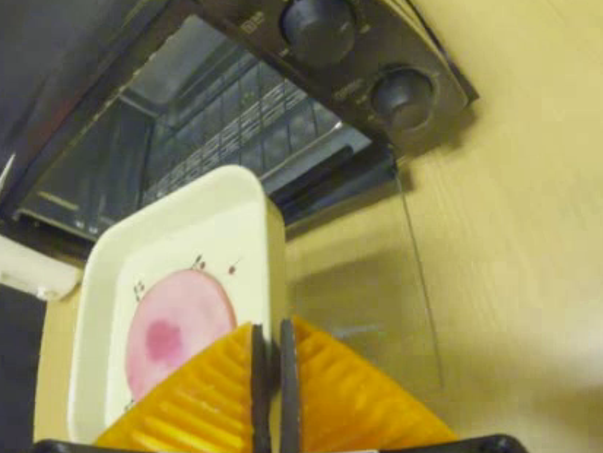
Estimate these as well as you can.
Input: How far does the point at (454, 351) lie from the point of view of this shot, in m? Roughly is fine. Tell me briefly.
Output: From where the picture was taken, the point at (454, 351) is about 0.25m away.
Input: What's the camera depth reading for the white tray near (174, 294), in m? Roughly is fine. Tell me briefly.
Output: Along the camera's viewing axis, the white tray near (174, 294) is 0.20m out.
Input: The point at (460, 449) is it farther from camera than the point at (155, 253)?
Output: No
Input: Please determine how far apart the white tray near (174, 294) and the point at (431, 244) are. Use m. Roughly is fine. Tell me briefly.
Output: The distance separating the white tray near (174, 294) and the point at (431, 244) is roughly 0.16m.
